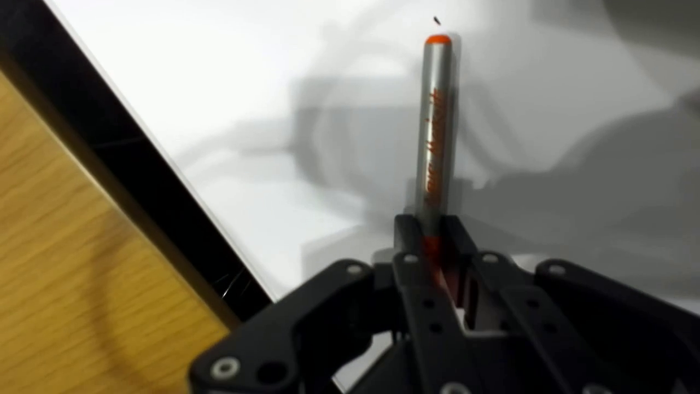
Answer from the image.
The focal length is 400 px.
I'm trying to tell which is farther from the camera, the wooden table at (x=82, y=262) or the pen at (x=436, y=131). The wooden table, by depth.
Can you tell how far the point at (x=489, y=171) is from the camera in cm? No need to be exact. It's about 17 cm away.
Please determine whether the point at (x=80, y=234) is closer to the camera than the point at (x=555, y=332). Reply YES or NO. NO
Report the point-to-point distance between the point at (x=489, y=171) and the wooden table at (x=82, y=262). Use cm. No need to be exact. Roughly 18 cm in a straight line.
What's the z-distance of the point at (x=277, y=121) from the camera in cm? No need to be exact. It's 16 cm away.
